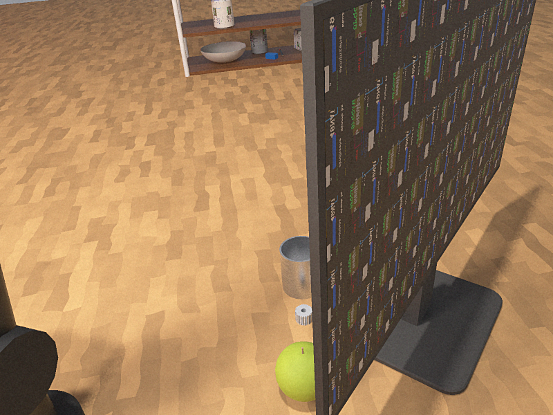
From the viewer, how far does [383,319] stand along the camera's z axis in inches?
19.06

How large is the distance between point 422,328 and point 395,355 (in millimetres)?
67

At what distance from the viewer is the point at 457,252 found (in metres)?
0.827

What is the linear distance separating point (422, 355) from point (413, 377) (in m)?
0.037

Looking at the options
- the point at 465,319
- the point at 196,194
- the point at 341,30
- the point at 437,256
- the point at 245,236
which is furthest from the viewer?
the point at 196,194

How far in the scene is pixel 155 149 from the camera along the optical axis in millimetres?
1288

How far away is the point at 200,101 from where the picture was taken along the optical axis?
160.1 centimetres

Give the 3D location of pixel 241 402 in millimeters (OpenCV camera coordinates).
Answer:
(-46, 257, 603)

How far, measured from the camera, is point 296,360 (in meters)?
0.571

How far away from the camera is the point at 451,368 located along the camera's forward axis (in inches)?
24.11

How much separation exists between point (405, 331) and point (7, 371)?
50.4cm

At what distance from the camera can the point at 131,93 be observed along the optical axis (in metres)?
1.734

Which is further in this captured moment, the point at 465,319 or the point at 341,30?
the point at 465,319

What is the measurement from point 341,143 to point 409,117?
0.383 feet

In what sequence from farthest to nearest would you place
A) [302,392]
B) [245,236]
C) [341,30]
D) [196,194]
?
[196,194]
[245,236]
[302,392]
[341,30]

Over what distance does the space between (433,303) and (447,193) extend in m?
0.229

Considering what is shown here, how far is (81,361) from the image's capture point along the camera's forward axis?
2.226 feet

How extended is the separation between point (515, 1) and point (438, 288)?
16.68 inches

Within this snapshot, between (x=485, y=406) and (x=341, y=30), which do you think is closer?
(x=341, y=30)

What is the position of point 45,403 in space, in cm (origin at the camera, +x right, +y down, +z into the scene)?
(-26.7, 22.6, 52.8)

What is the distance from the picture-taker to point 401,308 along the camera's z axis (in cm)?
53.2

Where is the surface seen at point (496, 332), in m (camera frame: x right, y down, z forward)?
(0.322, 0.183, 0.670)
